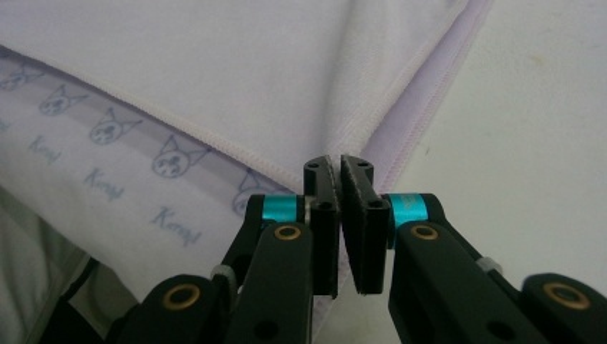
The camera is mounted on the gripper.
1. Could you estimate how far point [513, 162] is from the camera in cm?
14.4 cm, roughly.
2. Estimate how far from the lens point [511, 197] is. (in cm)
Maybe 13.5 cm.
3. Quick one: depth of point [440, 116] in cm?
Its depth is about 16.4 cm.
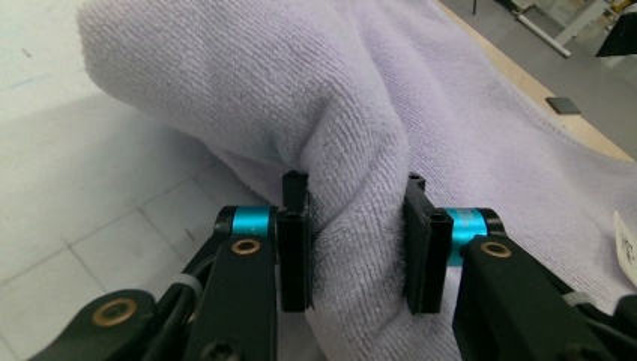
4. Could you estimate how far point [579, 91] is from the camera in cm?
218.2 cm, roughly.
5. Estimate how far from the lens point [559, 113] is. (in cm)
Maybe 31.4 cm.
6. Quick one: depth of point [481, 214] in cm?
Its depth is about 7.9 cm.
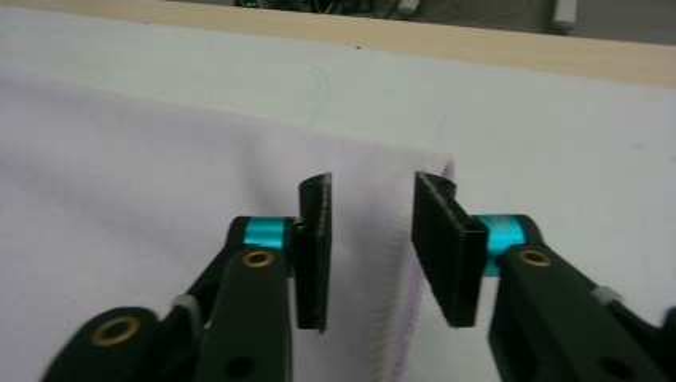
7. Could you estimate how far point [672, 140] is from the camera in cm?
16.6 cm, roughly.
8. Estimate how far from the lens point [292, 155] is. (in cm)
Maybe 18.7 cm.
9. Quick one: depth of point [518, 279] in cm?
Its depth is about 6.4 cm.
